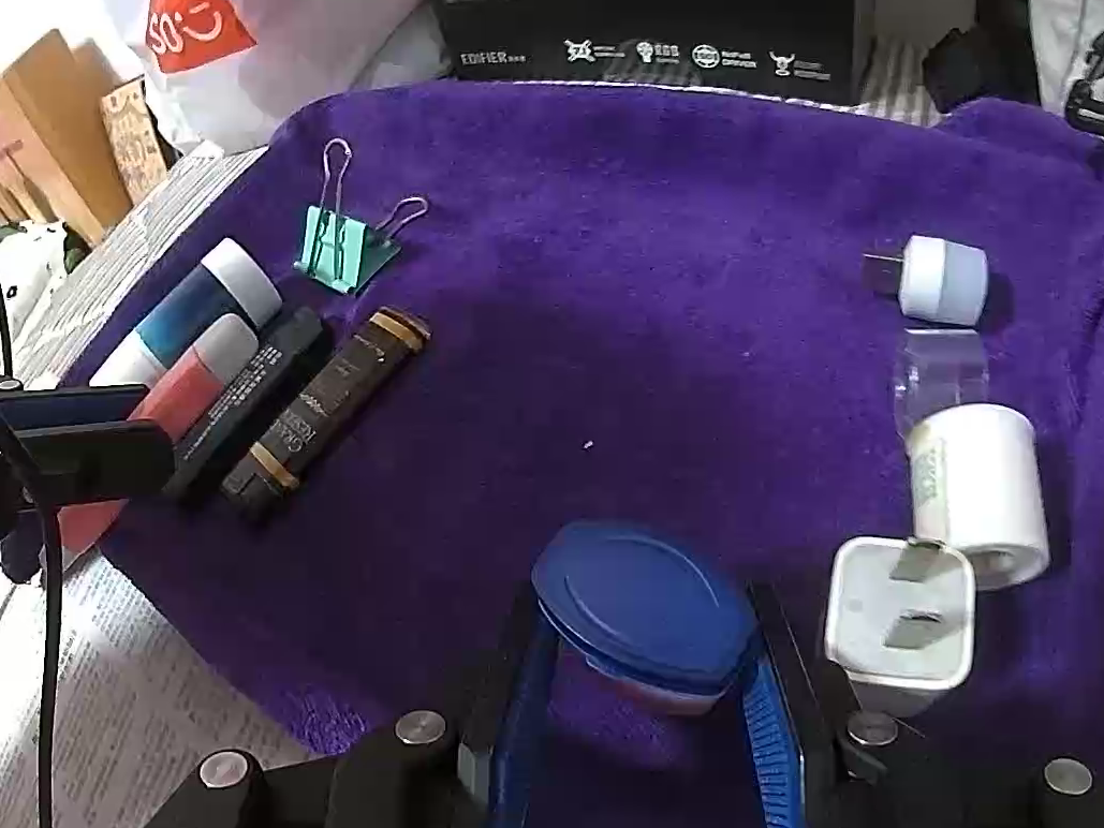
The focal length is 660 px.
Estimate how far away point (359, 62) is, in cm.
28.6
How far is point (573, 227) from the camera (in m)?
0.215
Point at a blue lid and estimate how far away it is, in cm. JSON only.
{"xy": [630, 597], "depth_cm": 10.0}
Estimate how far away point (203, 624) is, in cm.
12.1
